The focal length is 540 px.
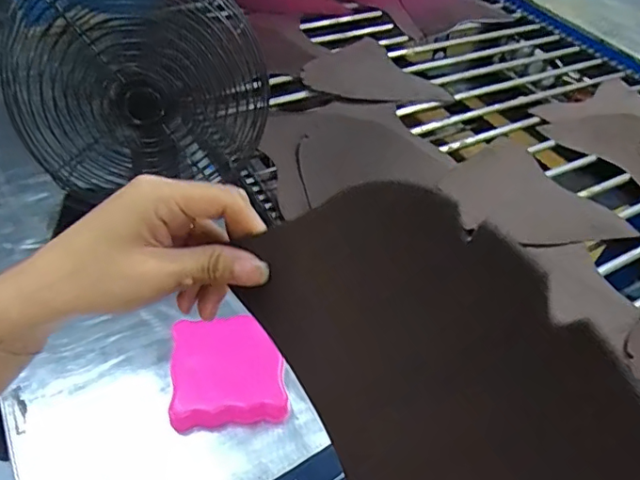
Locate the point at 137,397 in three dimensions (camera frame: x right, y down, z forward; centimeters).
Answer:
(-16.4, 14.2, 48.9)

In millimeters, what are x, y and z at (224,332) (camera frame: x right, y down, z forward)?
(-92, 89, 523)

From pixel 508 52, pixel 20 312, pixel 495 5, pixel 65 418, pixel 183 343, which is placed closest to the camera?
pixel 20 312

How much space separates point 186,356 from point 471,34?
93.4 centimetres

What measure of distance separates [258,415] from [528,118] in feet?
2.259

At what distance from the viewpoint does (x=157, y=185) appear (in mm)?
260

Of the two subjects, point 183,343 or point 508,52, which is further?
point 508,52

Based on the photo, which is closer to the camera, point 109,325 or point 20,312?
point 20,312

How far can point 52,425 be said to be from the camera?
465 millimetres

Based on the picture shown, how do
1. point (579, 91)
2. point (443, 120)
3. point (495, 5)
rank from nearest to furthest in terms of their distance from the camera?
point (443, 120)
point (579, 91)
point (495, 5)

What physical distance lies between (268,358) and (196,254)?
0.830 ft

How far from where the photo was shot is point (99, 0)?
1.318ft

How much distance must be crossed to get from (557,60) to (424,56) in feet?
0.853

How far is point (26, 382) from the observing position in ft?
1.626

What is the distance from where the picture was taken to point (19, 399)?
0.480m

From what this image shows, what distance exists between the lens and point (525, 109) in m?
0.926

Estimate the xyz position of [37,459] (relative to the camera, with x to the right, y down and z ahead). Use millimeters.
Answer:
(-231, 180, 443)

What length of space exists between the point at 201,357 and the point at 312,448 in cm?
13.2

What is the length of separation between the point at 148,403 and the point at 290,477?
0.475 feet

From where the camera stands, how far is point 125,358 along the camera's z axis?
512 millimetres

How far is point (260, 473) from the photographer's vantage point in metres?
0.457

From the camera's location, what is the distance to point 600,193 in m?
0.787

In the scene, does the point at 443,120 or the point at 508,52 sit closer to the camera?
the point at 443,120
